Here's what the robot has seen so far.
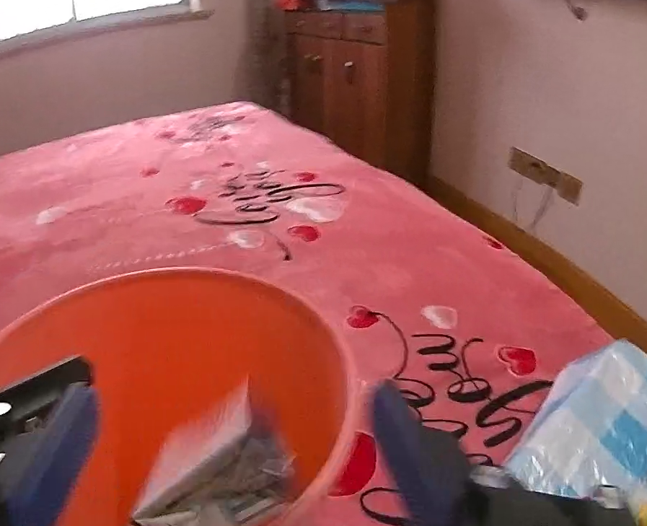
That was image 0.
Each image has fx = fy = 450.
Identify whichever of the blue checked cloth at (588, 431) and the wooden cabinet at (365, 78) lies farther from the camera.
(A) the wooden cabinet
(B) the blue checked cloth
(A) the wooden cabinet
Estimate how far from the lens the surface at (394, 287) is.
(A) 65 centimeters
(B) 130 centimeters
(A) 65 centimeters
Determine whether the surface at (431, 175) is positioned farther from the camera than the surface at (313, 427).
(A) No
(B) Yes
(B) Yes
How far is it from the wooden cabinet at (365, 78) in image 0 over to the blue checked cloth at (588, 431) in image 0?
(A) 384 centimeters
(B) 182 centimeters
(B) 182 centimeters
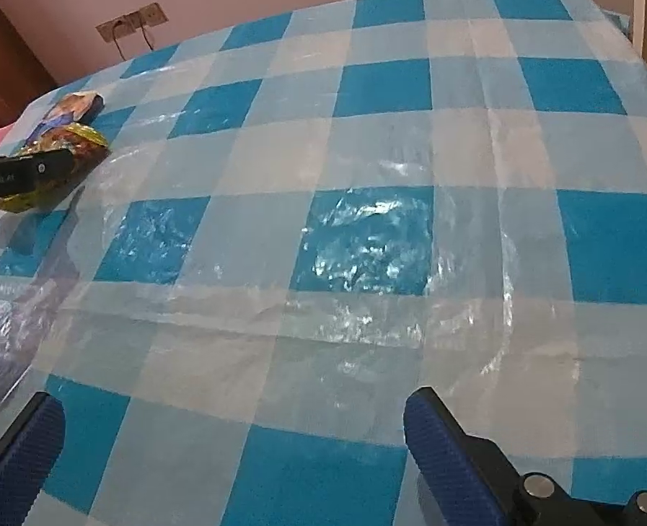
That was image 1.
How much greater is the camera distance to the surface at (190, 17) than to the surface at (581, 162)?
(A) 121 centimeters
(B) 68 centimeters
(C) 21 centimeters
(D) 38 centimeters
(A) 121 centimeters
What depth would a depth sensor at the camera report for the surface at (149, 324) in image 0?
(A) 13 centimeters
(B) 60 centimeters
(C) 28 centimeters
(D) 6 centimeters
(C) 28 centimeters
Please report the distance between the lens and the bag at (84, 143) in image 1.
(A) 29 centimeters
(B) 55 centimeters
(A) 29 centimeters
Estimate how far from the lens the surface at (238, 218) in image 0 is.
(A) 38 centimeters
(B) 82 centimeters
(B) 82 centimeters
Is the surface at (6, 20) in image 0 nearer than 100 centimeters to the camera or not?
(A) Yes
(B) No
(B) No
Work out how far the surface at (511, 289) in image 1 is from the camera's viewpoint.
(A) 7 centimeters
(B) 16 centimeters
(B) 16 centimeters
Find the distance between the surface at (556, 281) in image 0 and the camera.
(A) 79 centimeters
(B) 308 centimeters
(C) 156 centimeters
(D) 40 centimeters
(C) 156 centimeters
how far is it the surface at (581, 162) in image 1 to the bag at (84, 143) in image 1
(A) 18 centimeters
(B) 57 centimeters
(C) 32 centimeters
(C) 32 centimeters
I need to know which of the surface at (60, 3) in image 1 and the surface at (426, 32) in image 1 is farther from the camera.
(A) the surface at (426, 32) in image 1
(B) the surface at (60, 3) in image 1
(B) the surface at (60, 3) in image 1
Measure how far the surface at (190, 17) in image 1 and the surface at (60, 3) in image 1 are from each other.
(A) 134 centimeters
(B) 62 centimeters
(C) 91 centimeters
(B) 62 centimeters
